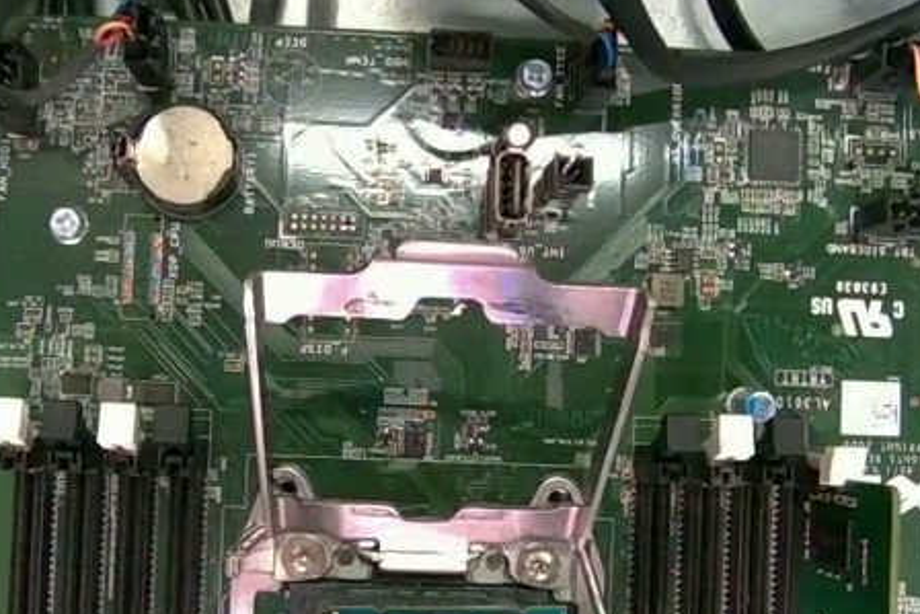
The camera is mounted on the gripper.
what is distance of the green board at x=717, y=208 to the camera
17.1 cm
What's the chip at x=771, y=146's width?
1.1 cm
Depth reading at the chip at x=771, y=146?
17.1 cm
